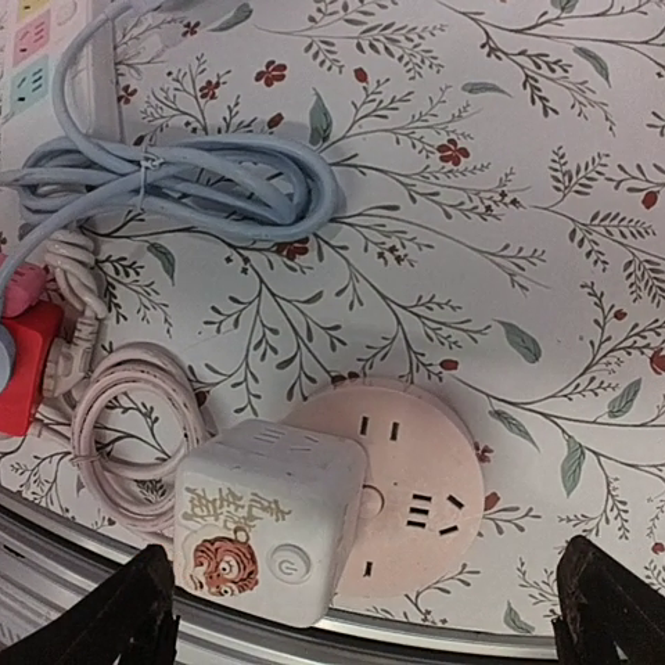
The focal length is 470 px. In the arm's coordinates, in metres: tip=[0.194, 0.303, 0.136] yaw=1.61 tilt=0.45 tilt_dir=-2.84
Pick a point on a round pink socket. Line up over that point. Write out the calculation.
Round pink socket: at (423, 491)
Going straight down, the gripper lands at: (393, 459)
Gap right in the image ≈ 0.012 m
Gap up in the image ≈ -0.013 m
Image right, in the arm's axes = (cos(yaw), sin(yaw)) = (cos(1.61), sin(1.61)) = (-0.039, 0.999)
Image up, in the arm's axes = (-sin(yaw), cos(yaw)) = (-0.999, -0.039)
Move = gap right × image right + gap up × image up = 0.012 × (-0.039, 0.999) + (-0.013) × (-0.999, -0.039) = (0.013, 0.012) m
New position = tip + move = (0.194, 0.303) + (0.013, 0.012) = (0.207, 0.315) m
Distance to move = √(0.013² + 0.012²) = 0.018 m
Lined up before the move (within 0.02 m)? 0.018 < 0.02, so yes
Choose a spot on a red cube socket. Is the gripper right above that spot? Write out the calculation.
Red cube socket: at (7, 414)
Going straight down, the gripper lands at: (393, 459)
Gap right in the image ≈ -0.187 m
Gap up in the image ≈ 0.016 m
Image right, in the arm's axes = (cos(yaw), sin(yaw)) = (cos(1.61), sin(1.61)) = (-0.039, 0.999)
Image up, in the arm's axes = (-sin(yaw), cos(yaw)) = (-0.999, -0.039)
Move = gap right × image right + gap up × image up = -0.187 × (-0.039, 0.999) + 0.016 × (-0.999, -0.039) = (-0.009, -0.187) m
New position = tip + move = (0.194, 0.303) + (-0.009, -0.187) = (0.185, 0.116) m
Distance to move = √((-0.009)² + (-0.187)²) = 0.187 m
Lined up (within 0.02 m)? 0.187 ≥ 0.02, so no
